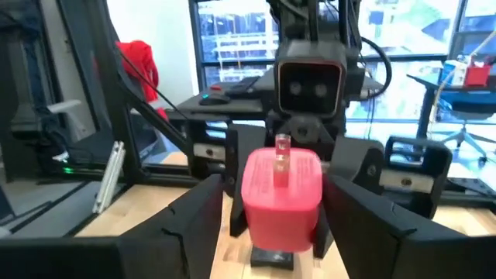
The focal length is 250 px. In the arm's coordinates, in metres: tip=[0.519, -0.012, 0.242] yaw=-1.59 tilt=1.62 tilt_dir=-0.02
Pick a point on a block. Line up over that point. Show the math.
Block: at (280, 190)
Going straight down, the gripper lands at: (277, 182)
Error right in the picture ≈ 0.001 m
Error up in the picture ≈ -0.006 m
Picture right, in the arm's axes = (cos(yaw), sin(yaw)) = (cos(-1.59), sin(-1.59)) = (-0.019, -1.000)
Picture up, in the arm's axes = (-sin(yaw), cos(yaw)) = (1.000, -0.019)
Move = error right × picture right + error up × picture up = 0.001 × (-0.019, -1.000) + (-0.006) × (1.000, -0.019) = (-0.006, -0.001) m
Goal = tip + move = (0.519, -0.012) + (-0.006, -0.001) = (0.513, -0.013) m
Length of the move = √((-0.006)² + (-0.001)²) = 0.006 m
Lined up already (within 0.02 m)? 0.006 < 0.02, so yes
